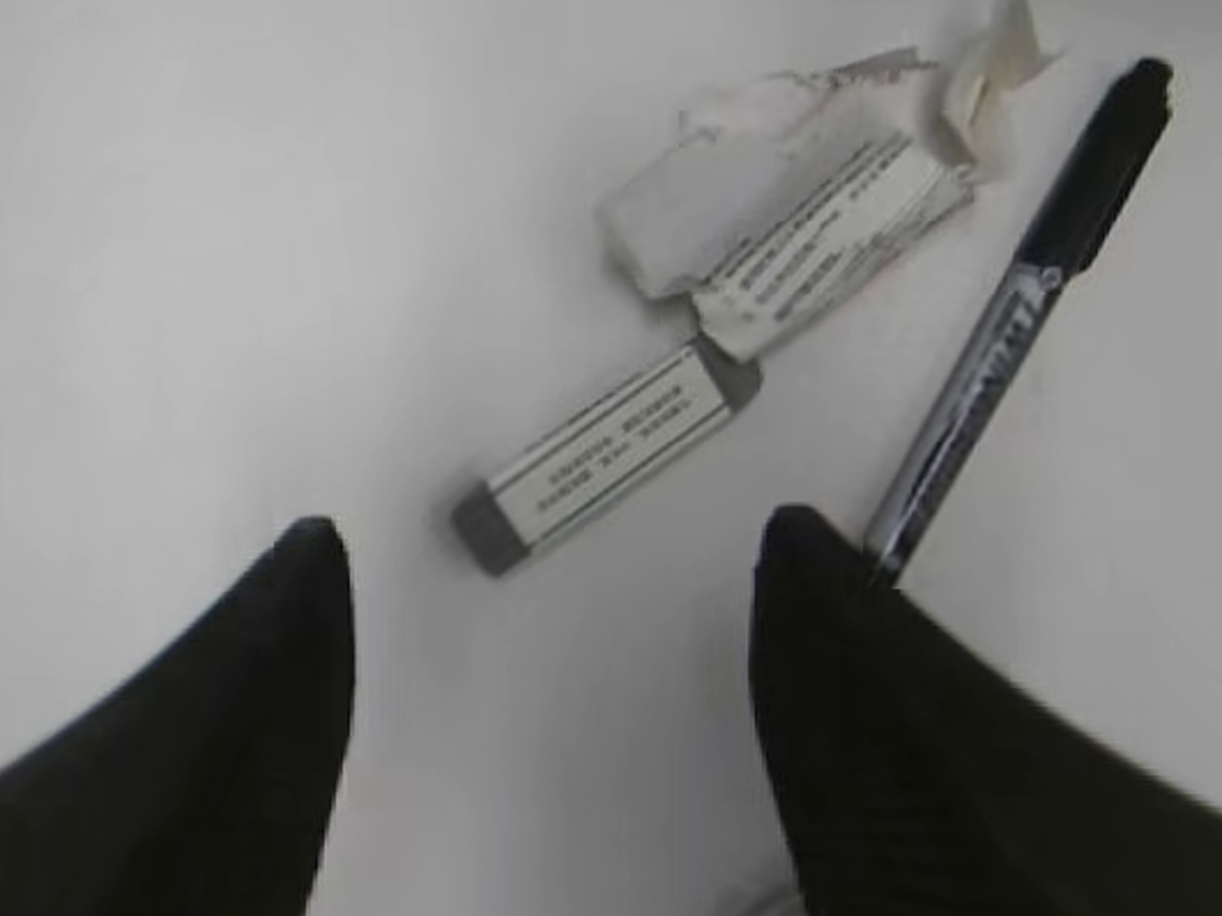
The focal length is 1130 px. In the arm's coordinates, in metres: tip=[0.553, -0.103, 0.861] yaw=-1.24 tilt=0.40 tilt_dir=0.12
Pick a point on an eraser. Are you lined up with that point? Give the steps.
Eraser: at (604, 456)
Going straight down, the gripper lands at: (514, 491)
Offset right in the picture ≈ 0.016 m
Offset up in the picture ≈ 0.006 m
Picture right, in the arm's axes = (cos(yaw), sin(yaw)) = (cos(-1.24), sin(-1.24)) = (0.325, -0.946)
Picture up, in the arm's axes = (-sin(yaw), cos(yaw)) = (0.946, 0.325)
Move = offset right · picture right + offset up · picture up = 0.016 · (0.325, -0.946) + 0.006 · (0.946, 0.325) = (0.011, -0.013) m
Target = tip + move = (0.553, -0.103) + (0.011, -0.013) = (0.564, -0.116) m
Length of the move = √(0.011² + (-0.013)²) = 0.017 m
Lined up (within 0.02 m)? 0.017 < 0.02, so yes
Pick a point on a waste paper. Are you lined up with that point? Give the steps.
Waste paper: at (799, 199)
Going straight down, the gripper lands at: (514, 491)
Offset right in the picture ≈ 0.048 m
Offset up in the picture ≈ 0.051 m
Picture right, in the arm's axes = (cos(yaw), sin(yaw)) = (cos(-1.24), sin(-1.24)) = (0.325, -0.946)
Picture up, in the arm's axes = (-sin(yaw), cos(yaw)) = (0.946, 0.325)
Move = offset right · picture right + offset up · picture up = 0.048 · (0.325, -0.946) + 0.051 · (0.946, 0.325) = (0.064, -0.029) m
Target = tip + move = (0.553, -0.103) + (0.064, -0.029) = (0.617, -0.132) m
Length of the move = √(0.064² + (-0.029)²) = 0.070 m
Lined up (within 0.02 m)? 0.070 ≥ 0.02, so no
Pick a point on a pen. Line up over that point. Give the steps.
Pen: at (1018, 314)
Going straight down, the gripper lands at: (514, 491)
Offset right in the picture ≈ 0.098 m
Offset up in the picture ≈ 0.031 m
Picture right, in the arm's axes = (cos(yaw), sin(yaw)) = (cos(-1.24), sin(-1.24)) = (0.325, -0.946)
Picture up, in the arm's axes = (-sin(yaw), cos(yaw)) = (0.946, 0.325)
Move = offset right · picture right + offset up · picture up = 0.098 · (0.325, -0.946) + 0.031 · (0.946, 0.325) = (0.061, -0.083) m
Target = tip + move = (0.553, -0.103) + (0.061, -0.083) = (0.614, -0.186) m
Length of the move = √(0.061² + (-0.083)²) = 0.103 m
Lined up to begin with (within 0.02 m)? 0.103 ≥ 0.02, so no
